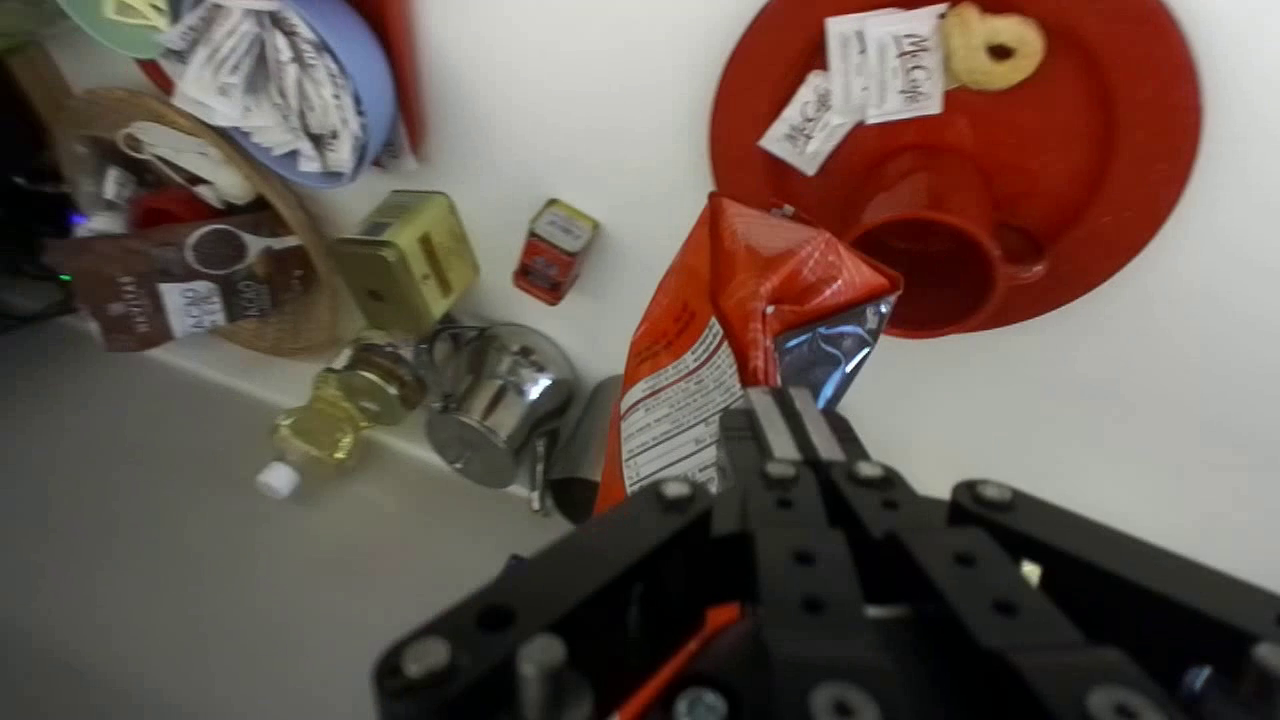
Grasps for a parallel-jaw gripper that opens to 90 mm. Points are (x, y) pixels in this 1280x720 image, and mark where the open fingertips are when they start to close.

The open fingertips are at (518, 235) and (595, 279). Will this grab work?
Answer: Yes

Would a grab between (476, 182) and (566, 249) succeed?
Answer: No

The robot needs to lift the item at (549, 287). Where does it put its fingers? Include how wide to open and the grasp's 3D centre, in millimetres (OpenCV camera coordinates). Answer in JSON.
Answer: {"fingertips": [[513, 222], [604, 282]], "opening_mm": 85, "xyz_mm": [-64, -86, 580]}

